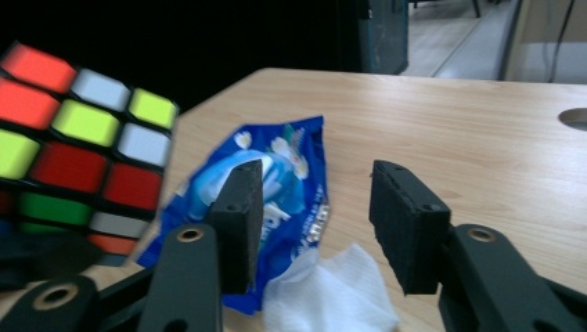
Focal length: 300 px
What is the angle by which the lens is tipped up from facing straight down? about 55°
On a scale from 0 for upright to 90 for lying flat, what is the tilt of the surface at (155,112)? about 39°
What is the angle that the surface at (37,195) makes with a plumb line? about 8°
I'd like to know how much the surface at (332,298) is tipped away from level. about 2°
